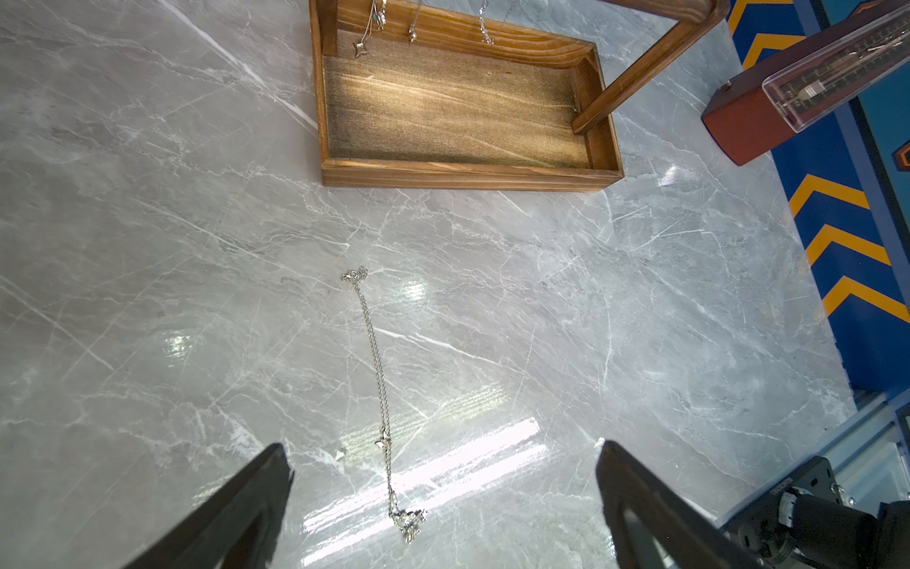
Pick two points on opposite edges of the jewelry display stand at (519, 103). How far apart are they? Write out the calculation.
Real span ~ 15.7 cm
Opposite edges: (519, 27), (519, 189)
Apparent span = 189 - 27 = 162 px
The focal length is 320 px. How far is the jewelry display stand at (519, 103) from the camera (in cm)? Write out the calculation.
Depth = focal length * real span / apparent span = 320 * 15.7 / 162 = 31.0 cm
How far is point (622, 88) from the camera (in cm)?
30.9
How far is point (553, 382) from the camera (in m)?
0.309
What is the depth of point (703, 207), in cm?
42.6
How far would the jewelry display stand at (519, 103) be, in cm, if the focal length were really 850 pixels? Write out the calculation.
Depth = focal length * real span / apparent span = 850 * 15.7 / 162 = 82.4 cm
